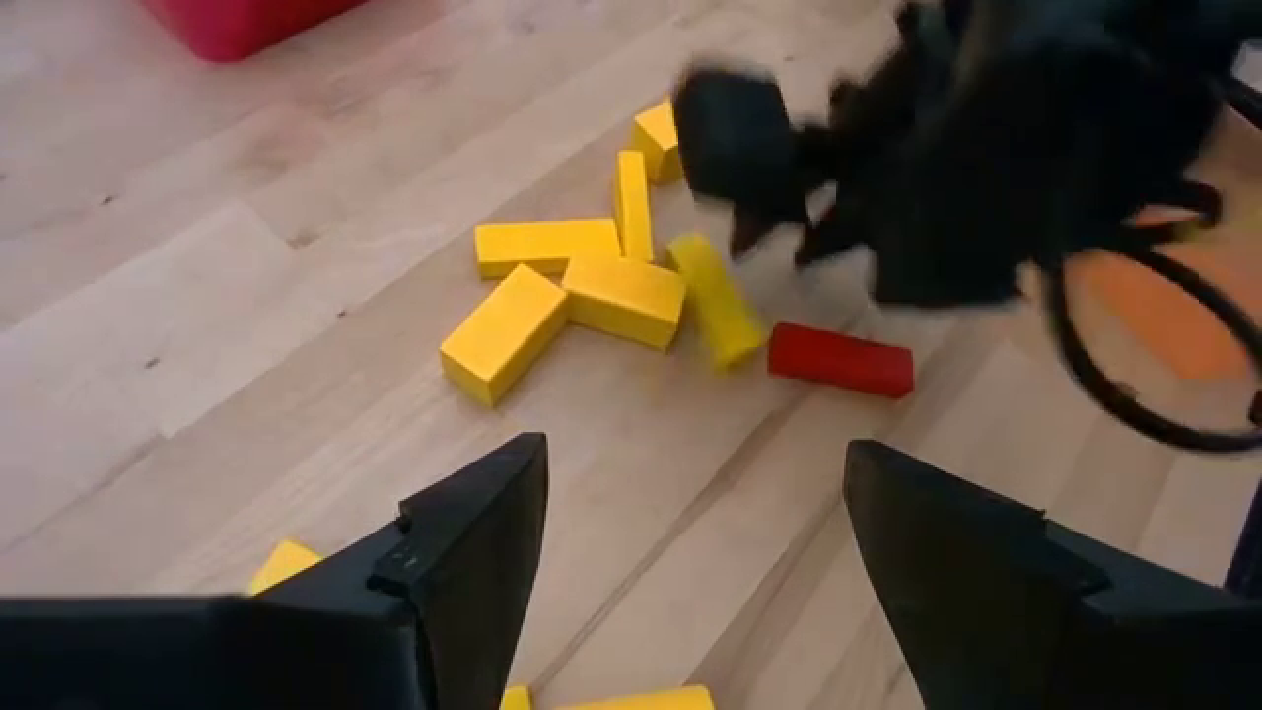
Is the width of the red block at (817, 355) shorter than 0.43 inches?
No.
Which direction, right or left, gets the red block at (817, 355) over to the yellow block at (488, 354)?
Left.
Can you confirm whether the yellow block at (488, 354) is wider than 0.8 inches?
Yes.
